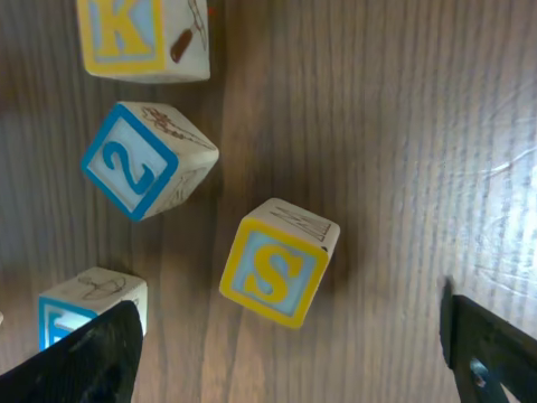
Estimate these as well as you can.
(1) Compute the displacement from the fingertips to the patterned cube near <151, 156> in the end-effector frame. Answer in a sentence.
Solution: The fingertips need to go 0.045 m left, 0.035 m up and 0.042 m forward.
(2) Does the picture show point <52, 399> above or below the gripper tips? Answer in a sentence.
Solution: In the picture, point <52, 399> is below the gripper tips.
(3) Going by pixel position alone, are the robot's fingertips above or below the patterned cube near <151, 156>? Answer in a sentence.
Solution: The robot's fingertips appear below the patterned cube near <151, 156> in the photo.
